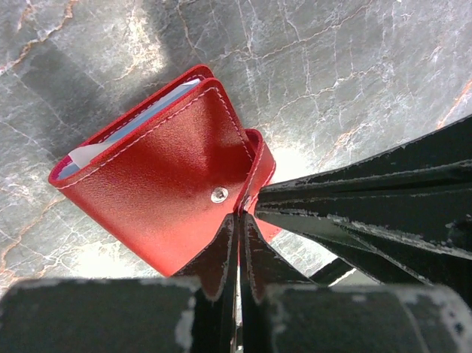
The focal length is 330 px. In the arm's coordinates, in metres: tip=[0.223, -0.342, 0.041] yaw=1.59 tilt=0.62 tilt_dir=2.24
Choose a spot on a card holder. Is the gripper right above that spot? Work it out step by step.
Card holder: at (160, 176)
Going straight down, the gripper lands at: (208, 188)
Gap right in the picture ≈ -0.031 m
Gap up in the picture ≈ 0.029 m
Picture right, in the arm's axes = (cos(yaw), sin(yaw)) = (cos(1.59), sin(1.59)) = (-0.019, 1.000)
Picture up, in the arm's axes = (-sin(yaw), cos(yaw)) = (-1.000, -0.019)
Move = gap right * picture right + gap up * picture up = -0.031 * (-0.019, 1.000) + 0.029 * (-1.000, -0.019) = (-0.028, -0.032) m
New position = tip + move = (0.223, -0.342) + (-0.028, -0.032) = (0.195, -0.374) m
Length of the move = sqrt((-0.028)^2 + (-0.032)^2) = 0.043 m
Lined up (within 0.02 m)? 0.043 >= 0.02, so no
